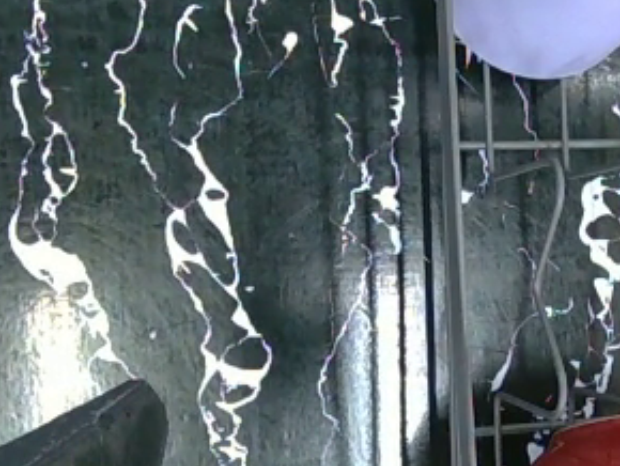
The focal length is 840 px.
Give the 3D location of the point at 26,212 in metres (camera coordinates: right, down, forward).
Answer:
(-0.101, -0.007, 0.317)

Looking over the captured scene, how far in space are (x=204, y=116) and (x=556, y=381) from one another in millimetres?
174

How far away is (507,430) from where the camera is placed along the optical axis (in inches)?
12.76

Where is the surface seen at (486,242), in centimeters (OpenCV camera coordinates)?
(7.1, 0.4, 33.0)

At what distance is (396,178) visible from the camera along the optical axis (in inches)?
12.92

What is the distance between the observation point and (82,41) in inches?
12.65

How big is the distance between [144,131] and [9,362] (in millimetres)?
97

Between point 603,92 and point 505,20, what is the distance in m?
0.086

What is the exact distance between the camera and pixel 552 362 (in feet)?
1.083

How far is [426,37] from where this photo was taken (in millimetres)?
332

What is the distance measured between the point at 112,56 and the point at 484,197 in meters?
0.150

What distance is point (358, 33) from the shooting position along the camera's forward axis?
1.083 ft

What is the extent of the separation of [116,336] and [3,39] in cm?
11.4

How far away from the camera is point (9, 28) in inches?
12.59

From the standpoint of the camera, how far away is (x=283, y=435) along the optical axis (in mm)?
319

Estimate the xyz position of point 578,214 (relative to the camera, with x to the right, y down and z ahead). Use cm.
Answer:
(11.0, -0.8, 33.4)

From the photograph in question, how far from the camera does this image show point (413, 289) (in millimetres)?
327

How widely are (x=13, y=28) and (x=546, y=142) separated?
204 mm

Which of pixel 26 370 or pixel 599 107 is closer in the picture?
pixel 26 370
